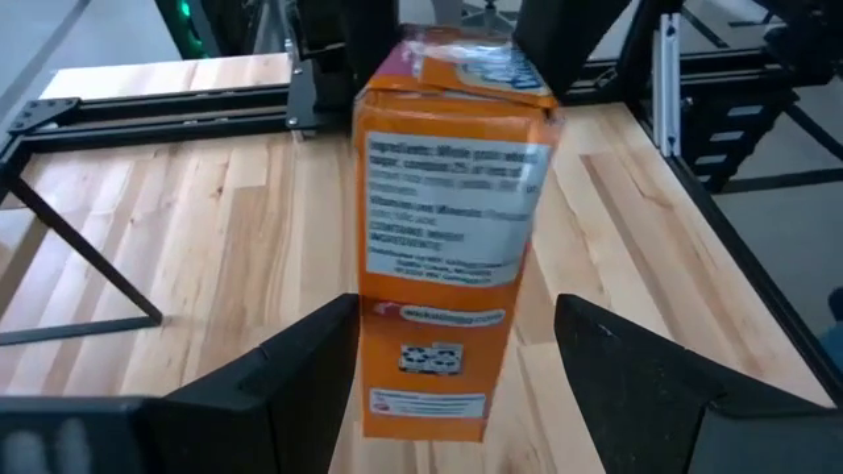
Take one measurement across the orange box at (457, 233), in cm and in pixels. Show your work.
Physical size ≈ 3.8 cm
Edges: (359, 231), (529, 236)
Size in pixels = √((529 − 359)² + (236 − 231)²) = 170 px
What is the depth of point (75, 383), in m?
0.332
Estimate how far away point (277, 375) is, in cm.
6.5
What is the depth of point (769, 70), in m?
0.565
